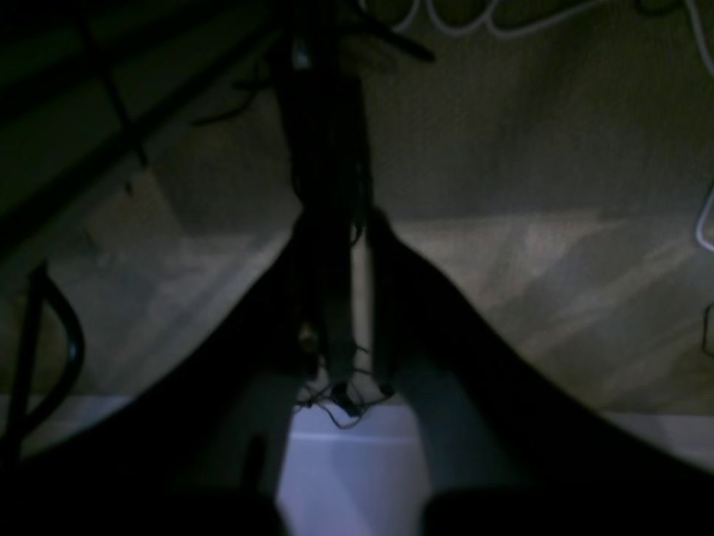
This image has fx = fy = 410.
Comparing how far the surface at 483,58 and the surface at 122,263 are from the camera, the farther is the surface at 122,263.
The surface at 187,254 is at a depth of 82.9 centimeters.
The surface at 482,169 lies at roughly 64.9 centimeters from the camera.
Along the camera's viewing axis, the surface at 411,63 is 55.0 centimeters out.
In this image, the depth of the surface at 466,239 is roughly 74.5 centimeters.
The camera sees the surface at 617,336 at a depth of 88.1 centimeters.
The actual distance between the surface at 617,336 and the surface at 411,63 is close to 72.8 centimeters.
As the crow flies, the surface at 482,169 to the surface at 483,58 is 16.4 centimeters.
